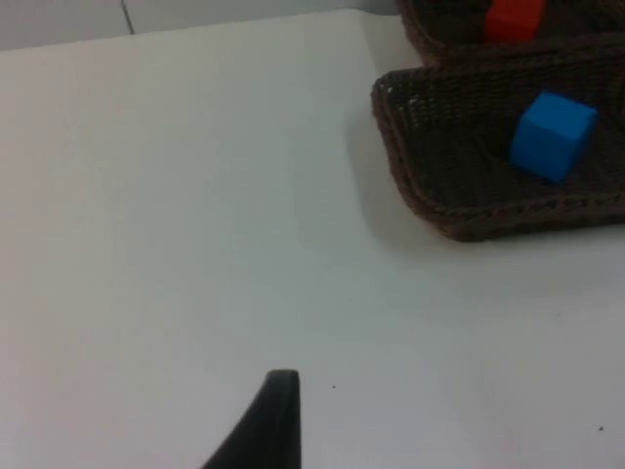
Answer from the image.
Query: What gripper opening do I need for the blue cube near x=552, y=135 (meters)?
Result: Around 0.056 m.
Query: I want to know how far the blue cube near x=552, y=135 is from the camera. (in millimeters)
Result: Around 500 mm.
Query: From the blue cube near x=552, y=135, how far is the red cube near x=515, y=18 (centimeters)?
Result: Around 16.9 cm.
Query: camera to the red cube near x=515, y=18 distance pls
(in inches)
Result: Around 23.7 in.
